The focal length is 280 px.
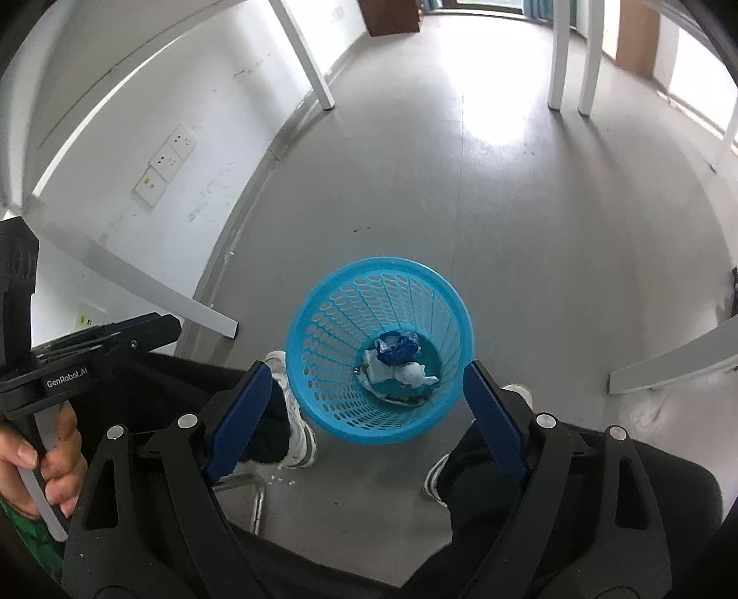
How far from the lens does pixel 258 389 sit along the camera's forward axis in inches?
3.94

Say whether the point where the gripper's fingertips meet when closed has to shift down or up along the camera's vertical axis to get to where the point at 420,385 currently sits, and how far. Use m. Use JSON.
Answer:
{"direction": "down", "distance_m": 0.156}

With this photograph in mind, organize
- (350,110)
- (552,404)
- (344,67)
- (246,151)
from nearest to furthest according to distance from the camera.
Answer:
(552,404), (246,151), (350,110), (344,67)

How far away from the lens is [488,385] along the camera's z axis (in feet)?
0.307

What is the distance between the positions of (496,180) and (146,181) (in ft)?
3.227

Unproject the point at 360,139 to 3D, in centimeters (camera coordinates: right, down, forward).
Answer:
(-2.6, -57.6, 95.9)

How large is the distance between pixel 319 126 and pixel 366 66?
69.1cm

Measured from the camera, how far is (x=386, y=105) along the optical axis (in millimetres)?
1027

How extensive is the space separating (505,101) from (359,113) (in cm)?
63.4

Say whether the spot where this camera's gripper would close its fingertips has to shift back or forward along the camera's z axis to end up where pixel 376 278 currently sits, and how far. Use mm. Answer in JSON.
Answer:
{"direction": "forward", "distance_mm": 328}

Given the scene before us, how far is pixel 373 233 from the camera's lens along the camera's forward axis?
761 mm

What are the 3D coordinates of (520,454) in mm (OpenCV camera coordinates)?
(45, 47, 64)

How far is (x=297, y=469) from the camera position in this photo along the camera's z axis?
553 mm

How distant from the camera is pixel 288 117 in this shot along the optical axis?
1.048m

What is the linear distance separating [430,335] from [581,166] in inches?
30.55

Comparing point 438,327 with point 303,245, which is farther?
point 303,245

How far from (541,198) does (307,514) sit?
3.353 feet

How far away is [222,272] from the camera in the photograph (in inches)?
33.72

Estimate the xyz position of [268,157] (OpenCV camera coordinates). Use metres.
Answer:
(-0.395, -0.534, 0.986)

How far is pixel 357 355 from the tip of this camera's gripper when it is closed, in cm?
49.5

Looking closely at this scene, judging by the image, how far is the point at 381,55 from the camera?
133.7 centimetres

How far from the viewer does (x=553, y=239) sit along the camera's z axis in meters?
0.614

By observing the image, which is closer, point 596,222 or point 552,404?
point 552,404

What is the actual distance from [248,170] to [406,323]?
0.800m

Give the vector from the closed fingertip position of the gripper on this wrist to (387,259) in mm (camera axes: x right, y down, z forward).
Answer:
(29, -86, 298)

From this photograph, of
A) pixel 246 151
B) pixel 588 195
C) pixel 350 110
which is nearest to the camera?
pixel 588 195

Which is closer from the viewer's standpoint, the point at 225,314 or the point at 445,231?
the point at 445,231
